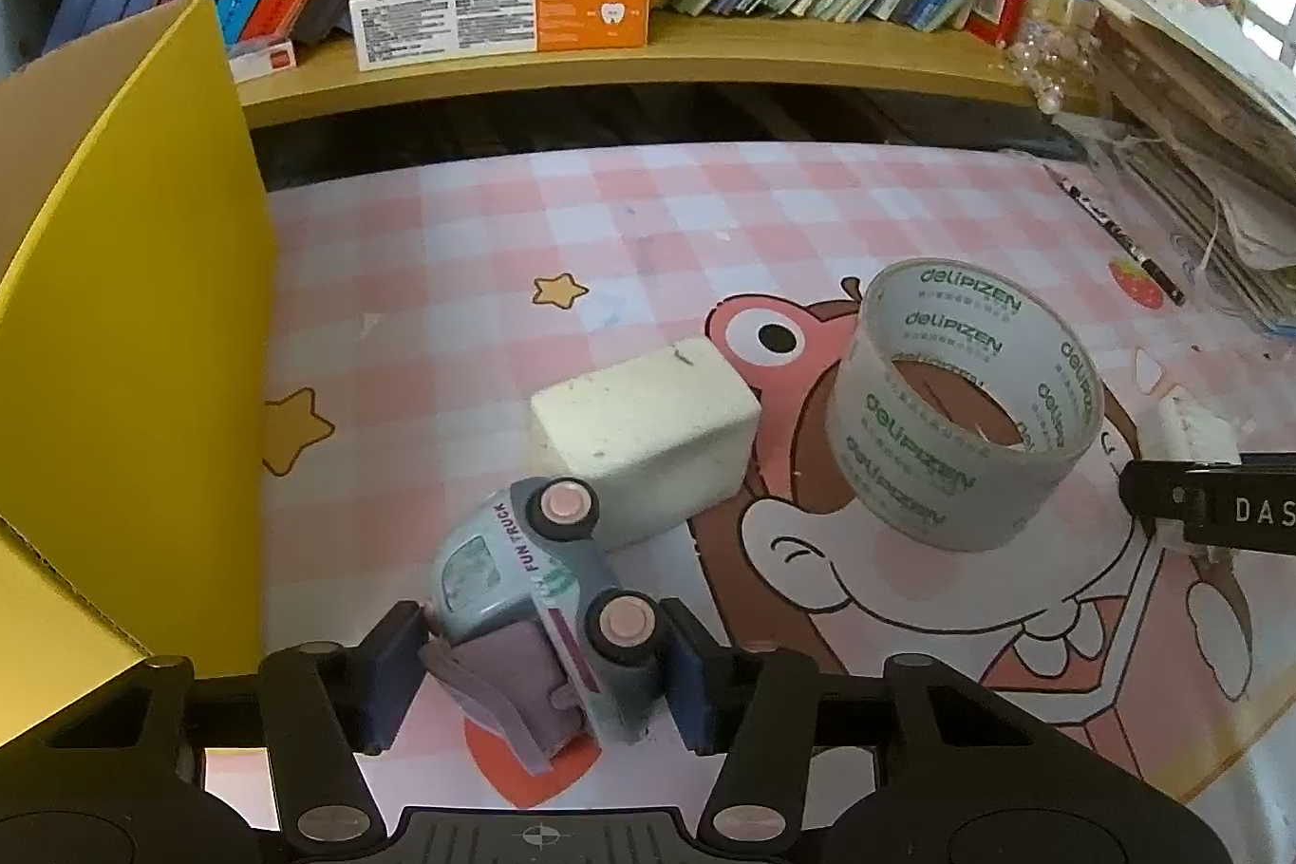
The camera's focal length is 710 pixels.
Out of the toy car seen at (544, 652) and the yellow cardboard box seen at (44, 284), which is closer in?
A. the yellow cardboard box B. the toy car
A
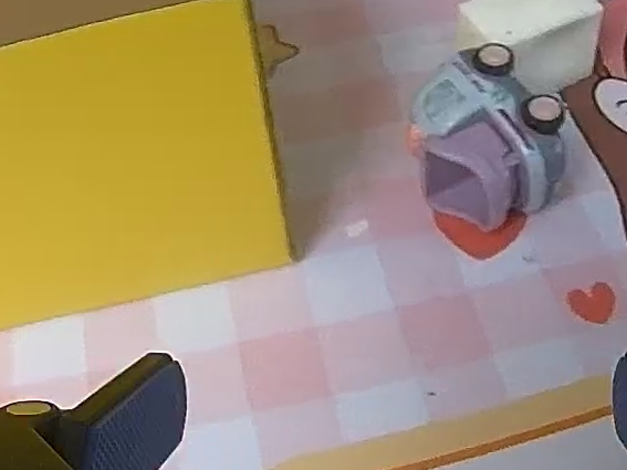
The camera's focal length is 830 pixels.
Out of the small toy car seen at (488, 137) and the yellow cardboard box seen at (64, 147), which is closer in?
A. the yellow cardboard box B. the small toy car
A
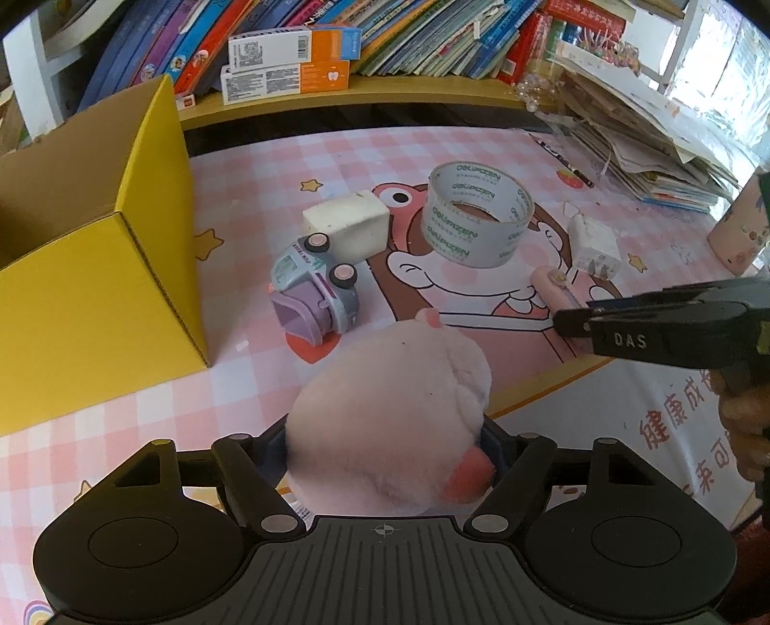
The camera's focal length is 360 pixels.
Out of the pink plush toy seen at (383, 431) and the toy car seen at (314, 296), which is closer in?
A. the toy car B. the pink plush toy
B
